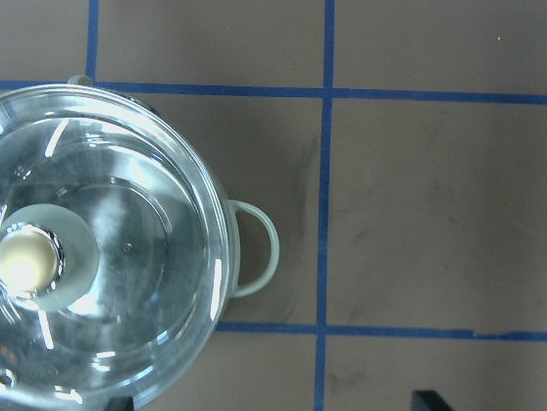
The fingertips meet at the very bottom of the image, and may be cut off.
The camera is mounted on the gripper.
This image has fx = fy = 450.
[request] Is the lid seen at column 74, row 242 on the gripper's right or left side?
[reply] left
[request] How far to go forward till I'm level with the lid seen at column 74, row 242?
[reply] approx. 12.5 cm
[request] Determine the vertical component, in the gripper camera image, of the lid seen at column 74, row 242's offset from the gripper's pointing line.
[reply] up by 4.3 cm
